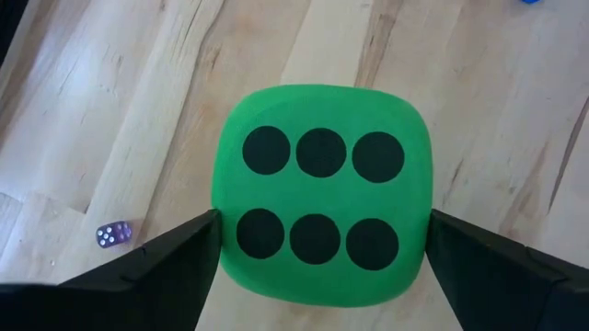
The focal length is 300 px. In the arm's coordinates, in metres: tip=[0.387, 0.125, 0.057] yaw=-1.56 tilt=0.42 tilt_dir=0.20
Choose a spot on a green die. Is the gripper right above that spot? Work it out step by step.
Green die: at (322, 177)
Going straight down, the gripper lands at: (324, 220)
Error right in the picture ≈ -0.001 m
Error up in the picture ≈ 0.015 m
Picture right, in the arm's axes = (cos(yaw), sin(yaw)) = (cos(-1.56), sin(-1.56)) = (0.011, -1.000)
Picture up, in the arm's axes = (-sin(yaw), cos(yaw)) = (1.000, 0.011)
Move = error right * picture right + error up * picture up = -0.001 * (0.011, -1.000) + 0.015 * (1.000, 0.011) = (0.015, 0.001) m
New position = tip + move = (0.387, 0.125) + (0.015, 0.001) = (0.402, 0.126) m
Length of the move = sqrt(0.015^2 + 0.001^2) = 0.015 m
Lined up (within 0.02 m)? 0.015 < 0.02, so yes
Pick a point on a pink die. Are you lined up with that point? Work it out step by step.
Pink die: at (113, 233)
Going straight down, the gripper lands at: (324, 220)
Error right in the picture ≈ -0.126 m
Error up in the picture ≈ -0.017 m
Picture right, in the arm's axes = (cos(yaw), sin(yaw)) = (cos(-1.56), sin(-1.56)) = (0.011, -1.000)
Picture up, in the arm's axes = (-sin(yaw), cos(yaw)) = (1.000, 0.011)
Move = error right * picture right + error up * picture up = -0.126 * (0.011, -1.000) + (-0.017) * (1.000, 0.011) = (-0.018, 0.126) m
New position = tip + move = (0.387, 0.125) + (-0.018, 0.126) = (0.369, 0.251) m
Length of the move = sqrt((-0.018)^2 + 0.126^2) = 0.127 m
Lined up (within 0.02 m)? 0.127 >= 0.02, so no
